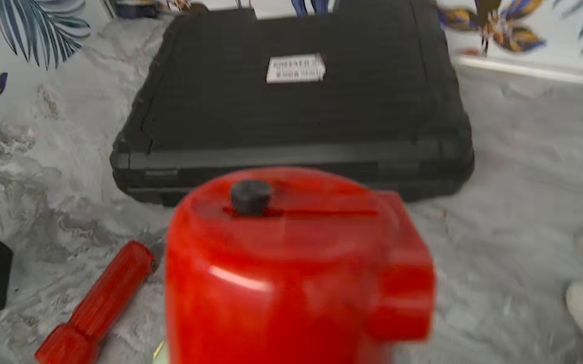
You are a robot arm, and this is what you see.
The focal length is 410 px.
Input: I'm checking: the spot at pixel (474, 232) further than 0.97 m from the camera? True or false?
Output: false
Input: Depth to the spot at pixel (376, 136), please. Answer in m. Roughly is fine.
Output: 0.38 m
Input: How much is the distance from the spot at pixel (474, 232) to the spot at pixel (70, 201), in m? Roughly is fine.
Output: 0.46 m
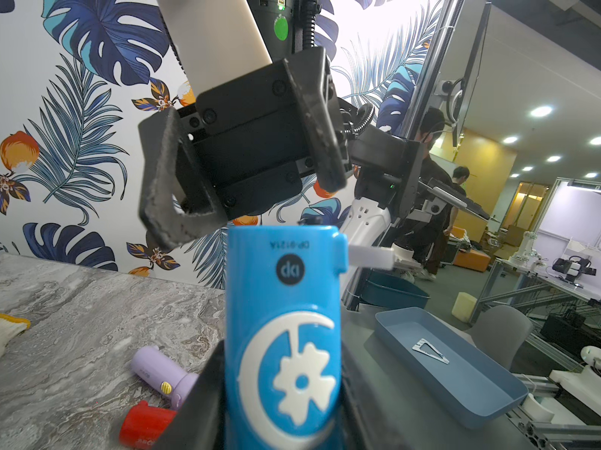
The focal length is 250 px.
Input: I'm checking: the spot at pixel (485, 18) further than 0.8 m from the camera? True or false?
Output: false
Input: Depth to the spot at pixel (224, 370), please. Answer in m. Roughly is fine.
Output: 0.07 m
Input: How much is the distance from the spot at pixel (182, 271) to the spot at pixel (20, 164), in m? Roughly is fine.
Output: 0.43 m
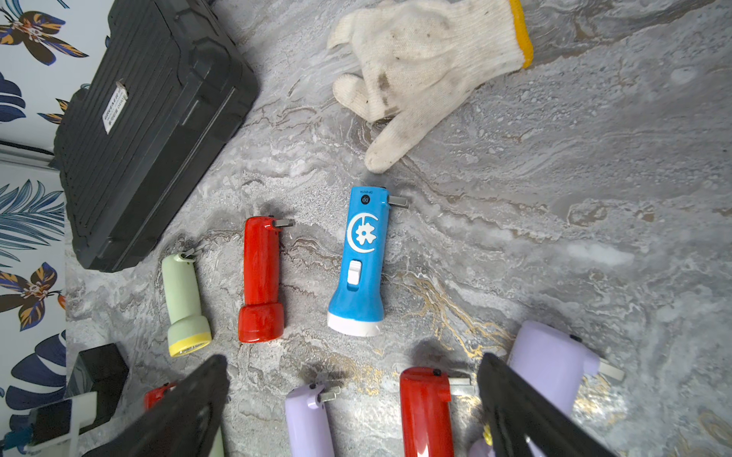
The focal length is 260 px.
Input: I'm checking: the spot at pixel (209, 376) further than 0.04 m from the camera? True or false?
Output: true
Input: Depth to the spot at pixel (88, 63), please. Answer in m. Roughly is fine.
Output: 0.51 m
Input: How much is the distance from the spot at pixel (257, 351) to the spot at pixel (88, 63), in m? Roughly is fine.
Output: 0.64 m
